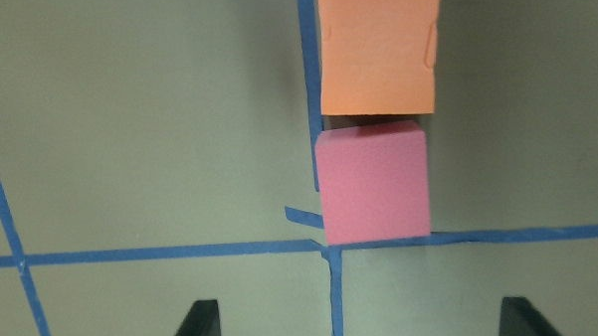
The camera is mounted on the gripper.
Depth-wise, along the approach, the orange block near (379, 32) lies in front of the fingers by 3.7 in.
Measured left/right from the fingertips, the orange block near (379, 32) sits 0.5 in to the right.
